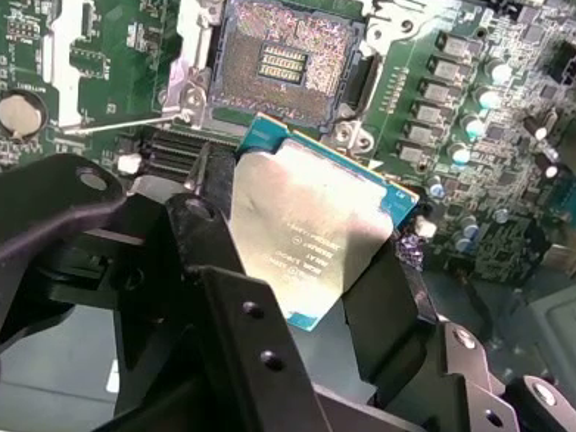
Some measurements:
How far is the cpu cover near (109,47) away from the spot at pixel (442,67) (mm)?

Straight line: 146 mm.

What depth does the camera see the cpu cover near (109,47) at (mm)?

It's roughly 258 mm from the lens.

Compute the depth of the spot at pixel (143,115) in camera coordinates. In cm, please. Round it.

The camera is 27 cm from the spot at pixel (143,115).

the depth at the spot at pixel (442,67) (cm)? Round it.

Close to 26 cm.

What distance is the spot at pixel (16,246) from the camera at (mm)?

Approximately 82 mm.

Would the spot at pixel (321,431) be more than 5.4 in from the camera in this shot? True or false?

False

